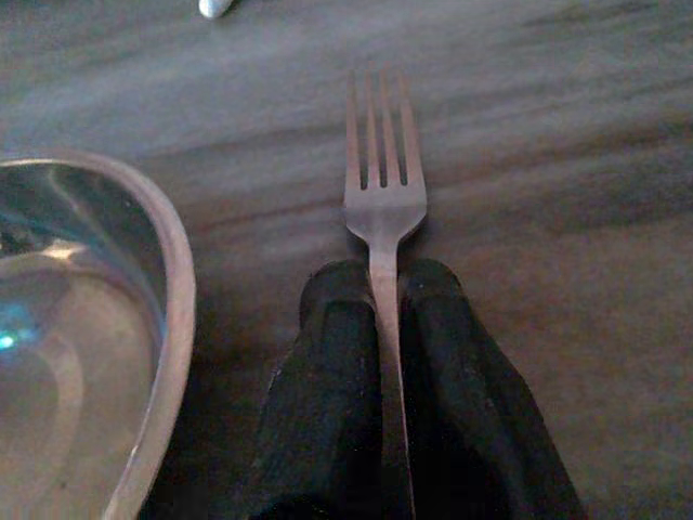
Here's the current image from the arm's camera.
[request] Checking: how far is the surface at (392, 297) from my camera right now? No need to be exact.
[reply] Roughly 0.11 m from the viewpoint.
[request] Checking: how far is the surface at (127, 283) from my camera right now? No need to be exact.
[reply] Roughly 0.12 m from the viewpoint.
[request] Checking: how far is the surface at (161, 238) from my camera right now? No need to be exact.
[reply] Roughly 0.09 m from the viewpoint.
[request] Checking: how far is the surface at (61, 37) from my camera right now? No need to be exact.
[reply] Roughly 0.23 m from the viewpoint.
